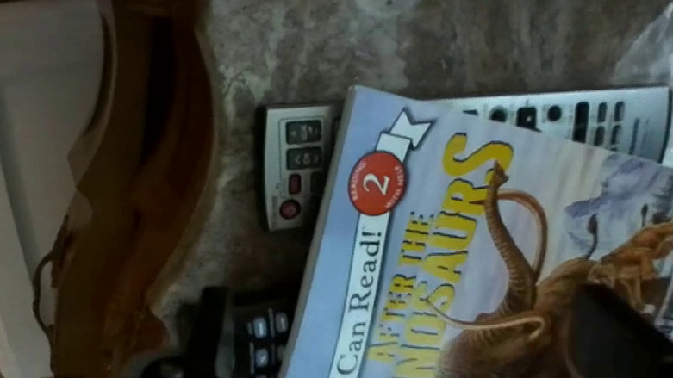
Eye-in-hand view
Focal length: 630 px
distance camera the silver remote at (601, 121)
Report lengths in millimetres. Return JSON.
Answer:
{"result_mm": 290}
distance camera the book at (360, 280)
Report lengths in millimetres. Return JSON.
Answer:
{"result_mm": 253}
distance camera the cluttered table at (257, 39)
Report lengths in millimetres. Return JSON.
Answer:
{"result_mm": 239}
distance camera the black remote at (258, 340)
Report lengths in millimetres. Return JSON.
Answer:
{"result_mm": 246}
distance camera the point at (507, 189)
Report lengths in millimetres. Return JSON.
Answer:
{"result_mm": 276}
